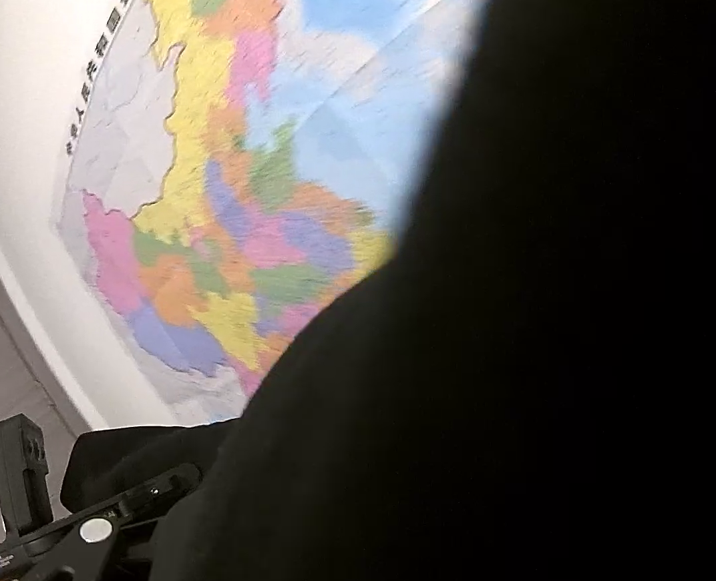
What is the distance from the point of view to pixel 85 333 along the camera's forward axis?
0.903m

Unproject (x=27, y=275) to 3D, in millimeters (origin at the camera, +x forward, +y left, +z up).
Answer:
(1023, 1058, 73)

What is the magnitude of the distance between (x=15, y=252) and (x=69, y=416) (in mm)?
675

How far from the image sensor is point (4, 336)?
3.871 feet

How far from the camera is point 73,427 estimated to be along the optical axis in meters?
1.251

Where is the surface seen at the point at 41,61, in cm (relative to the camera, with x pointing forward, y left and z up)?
(48.8, 54.2, 42.8)

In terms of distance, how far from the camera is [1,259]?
1176mm

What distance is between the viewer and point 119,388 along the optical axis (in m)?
0.933

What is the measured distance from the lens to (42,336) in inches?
48.89

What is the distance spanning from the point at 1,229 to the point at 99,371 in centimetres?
65.0

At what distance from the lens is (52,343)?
3.994 ft

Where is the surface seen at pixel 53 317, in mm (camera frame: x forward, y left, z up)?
(1037, 947, -70)

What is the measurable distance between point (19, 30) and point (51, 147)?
30.2cm

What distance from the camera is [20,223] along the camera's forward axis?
85.6 cm

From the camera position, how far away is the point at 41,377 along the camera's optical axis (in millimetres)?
1234

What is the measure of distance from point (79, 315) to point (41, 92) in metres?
0.563
